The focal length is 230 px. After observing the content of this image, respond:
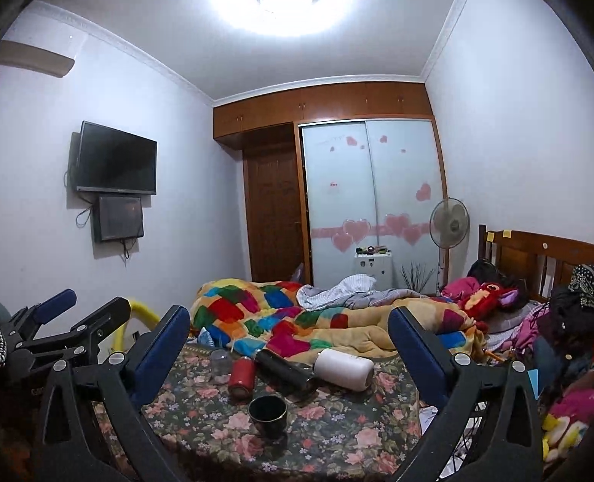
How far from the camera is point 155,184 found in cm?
152.6

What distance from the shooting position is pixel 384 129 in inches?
84.48

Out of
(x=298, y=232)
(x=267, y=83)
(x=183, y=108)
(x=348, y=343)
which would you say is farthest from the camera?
(x=298, y=232)

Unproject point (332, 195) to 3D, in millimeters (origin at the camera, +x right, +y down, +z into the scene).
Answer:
(367, -462, 2353)

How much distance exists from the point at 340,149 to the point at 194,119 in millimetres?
1589

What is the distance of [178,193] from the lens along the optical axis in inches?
75.31

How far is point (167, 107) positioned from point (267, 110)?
112.5 centimetres

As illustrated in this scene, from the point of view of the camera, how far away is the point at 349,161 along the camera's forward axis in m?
2.274

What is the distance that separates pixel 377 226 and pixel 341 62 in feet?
5.667

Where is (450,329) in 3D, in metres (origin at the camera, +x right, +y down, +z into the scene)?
(0.594, 0.337, 0.716)

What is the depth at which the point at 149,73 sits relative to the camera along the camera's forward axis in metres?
1.323

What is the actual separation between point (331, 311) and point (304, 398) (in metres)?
0.600

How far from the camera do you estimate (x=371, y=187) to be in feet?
7.392

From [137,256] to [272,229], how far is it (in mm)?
1924

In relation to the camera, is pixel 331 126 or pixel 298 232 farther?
pixel 298 232

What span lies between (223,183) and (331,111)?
1555 millimetres

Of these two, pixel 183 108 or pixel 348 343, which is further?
pixel 183 108

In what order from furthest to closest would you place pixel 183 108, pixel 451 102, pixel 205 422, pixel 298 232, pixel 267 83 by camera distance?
pixel 298 232 → pixel 267 83 → pixel 183 108 → pixel 451 102 → pixel 205 422

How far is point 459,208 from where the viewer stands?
5.279 ft

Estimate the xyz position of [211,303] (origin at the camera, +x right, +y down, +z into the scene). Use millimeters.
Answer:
(-416, 307, 1072)

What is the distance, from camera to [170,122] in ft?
5.669

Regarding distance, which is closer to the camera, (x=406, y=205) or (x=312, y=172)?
(x=406, y=205)

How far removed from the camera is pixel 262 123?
2379 millimetres
